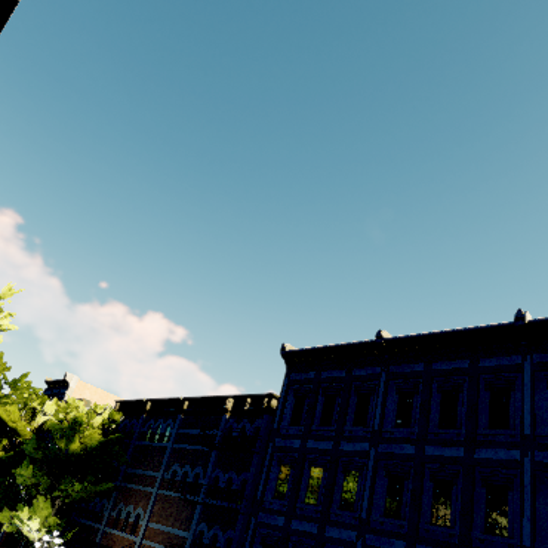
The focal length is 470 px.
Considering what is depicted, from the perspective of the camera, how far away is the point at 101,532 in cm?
2568

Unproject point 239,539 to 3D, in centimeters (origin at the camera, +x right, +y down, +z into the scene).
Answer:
(-148, 1138, 1919)

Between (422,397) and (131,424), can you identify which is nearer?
(422,397)

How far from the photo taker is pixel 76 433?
77.7 ft

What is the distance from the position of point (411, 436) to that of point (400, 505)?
230cm

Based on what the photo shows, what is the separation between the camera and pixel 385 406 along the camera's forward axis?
17.2 metres

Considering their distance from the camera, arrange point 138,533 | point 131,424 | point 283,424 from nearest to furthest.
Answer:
point 283,424 < point 138,533 < point 131,424

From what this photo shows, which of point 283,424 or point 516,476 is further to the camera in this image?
point 283,424

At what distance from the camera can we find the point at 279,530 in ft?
55.8

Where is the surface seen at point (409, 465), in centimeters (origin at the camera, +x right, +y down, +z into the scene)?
(447, 638, 1517)

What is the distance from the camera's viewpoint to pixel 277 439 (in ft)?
64.3

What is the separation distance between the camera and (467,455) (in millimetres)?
14125

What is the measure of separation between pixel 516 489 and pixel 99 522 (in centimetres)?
2350

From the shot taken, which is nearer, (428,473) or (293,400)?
(428,473)

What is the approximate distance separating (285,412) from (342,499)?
4947 mm

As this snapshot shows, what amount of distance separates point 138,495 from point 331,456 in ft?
45.7

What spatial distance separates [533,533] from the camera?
1193cm

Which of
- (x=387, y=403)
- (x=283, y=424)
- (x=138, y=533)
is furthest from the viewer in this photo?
(x=138, y=533)

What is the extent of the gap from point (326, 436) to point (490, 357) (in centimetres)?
667

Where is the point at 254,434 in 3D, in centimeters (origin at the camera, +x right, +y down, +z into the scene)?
(-96, 786, 2229)

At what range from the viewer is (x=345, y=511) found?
15791 mm

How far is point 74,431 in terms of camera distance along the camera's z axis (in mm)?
23621

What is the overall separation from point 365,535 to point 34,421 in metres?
25.3
